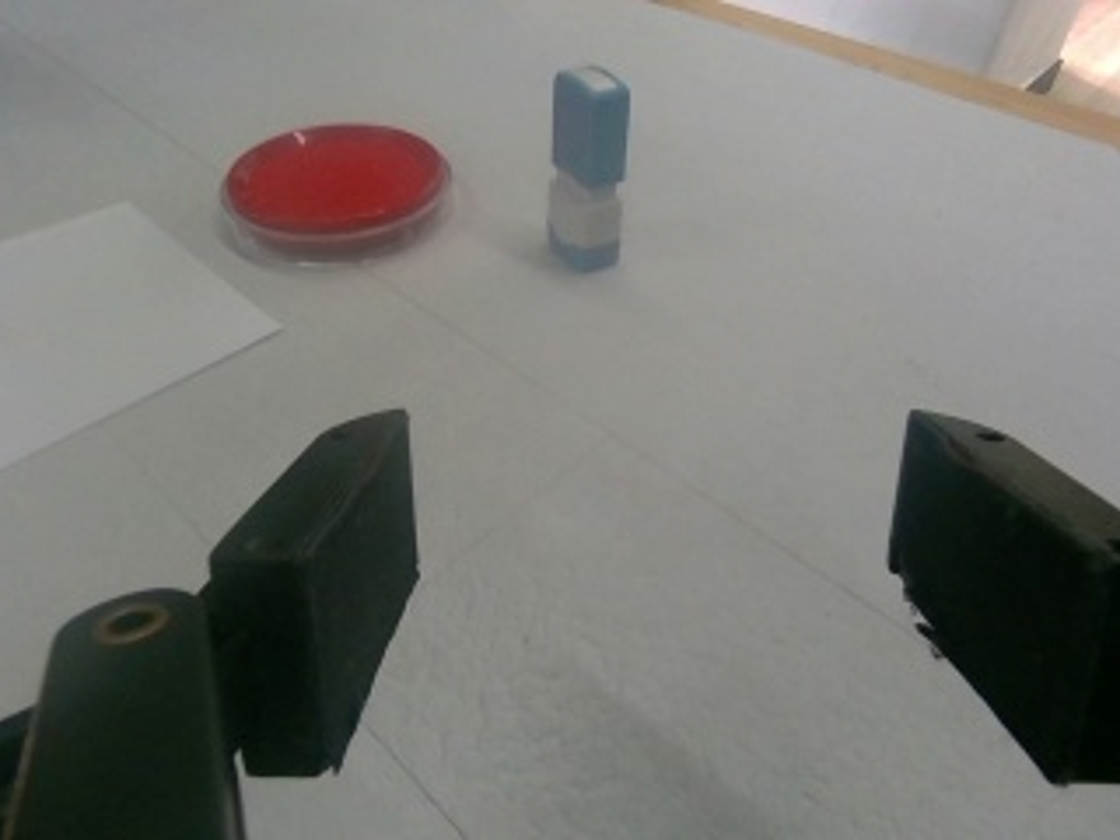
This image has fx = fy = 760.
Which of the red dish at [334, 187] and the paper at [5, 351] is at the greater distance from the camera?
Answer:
The red dish is further away.
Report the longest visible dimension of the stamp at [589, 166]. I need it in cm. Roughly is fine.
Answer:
I'd guess 6 centimetres.
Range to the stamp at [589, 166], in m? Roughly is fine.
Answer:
The stamp at [589, 166] sits about 0.23 metres away.
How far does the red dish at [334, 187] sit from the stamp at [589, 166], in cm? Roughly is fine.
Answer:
Around 10 centimetres, point to point.
